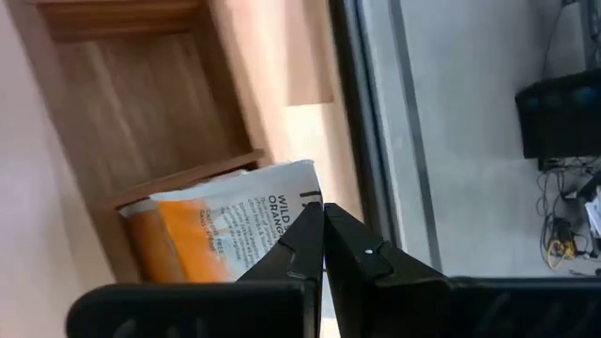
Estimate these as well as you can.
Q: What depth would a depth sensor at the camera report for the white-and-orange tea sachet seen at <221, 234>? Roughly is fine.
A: By my estimate, the white-and-orange tea sachet seen at <221, 234> is 12 centimeters from the camera.
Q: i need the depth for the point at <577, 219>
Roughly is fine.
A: The estimated depth of the point at <577, 219> from the camera is 261 centimeters.
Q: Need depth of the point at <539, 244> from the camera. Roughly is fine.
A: The z-distance from the camera to the point at <539, 244> is 235 centimeters.
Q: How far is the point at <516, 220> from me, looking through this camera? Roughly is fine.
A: The distance between the camera and the point at <516, 220> comes out to 214 centimeters.
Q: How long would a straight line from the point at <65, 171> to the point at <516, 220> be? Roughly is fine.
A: Straight-line distance, the point at <65, 171> to the point at <516, 220>: 263 centimeters.
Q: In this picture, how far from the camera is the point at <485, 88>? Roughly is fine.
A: Along the camera's viewing axis, the point at <485, 88> is 192 centimeters out.
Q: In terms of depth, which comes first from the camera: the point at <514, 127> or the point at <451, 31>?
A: Between the point at <451, 31> and the point at <514, 127>, the nearer to the camera turns out to be the point at <451, 31>.
